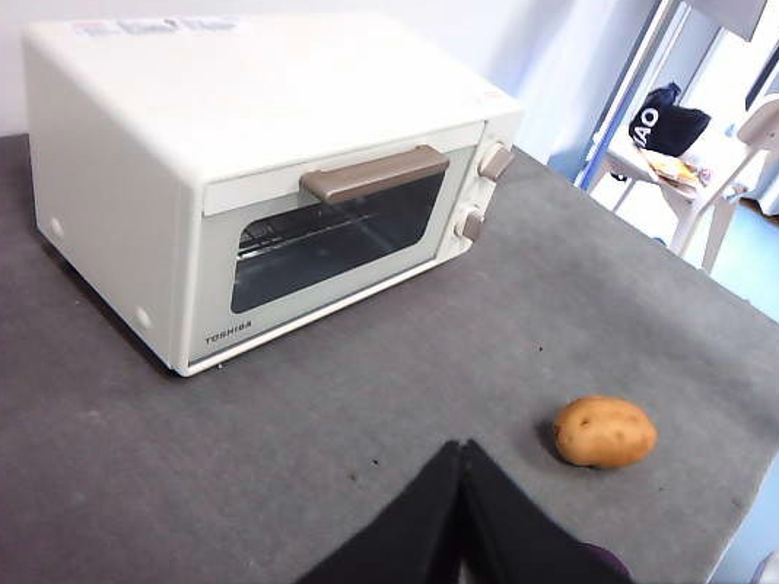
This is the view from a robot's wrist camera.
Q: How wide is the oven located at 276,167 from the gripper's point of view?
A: 11.0 inches
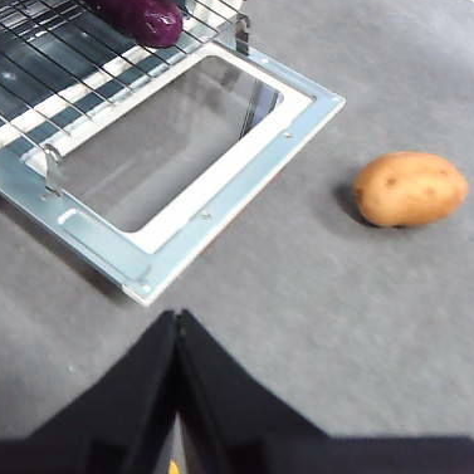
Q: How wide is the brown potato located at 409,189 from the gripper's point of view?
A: 2.5 inches
